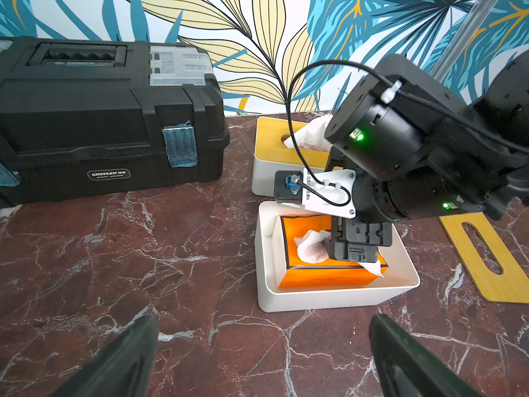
Prompt: Going 8 cm along the direction the fingers point: short of the orange pack at 323,279 still?
1) Yes 2) No
Response: 1

Prompt: Are the gripper fingertips closer than 40 cm to the open white tissue box at 323,300?
1) Yes 2) No
Response: 1

Prompt: how much to nudge the hand left or right for the orange pack at 323,279
1) left by 9 cm 2) right by 9 cm
Response: 2

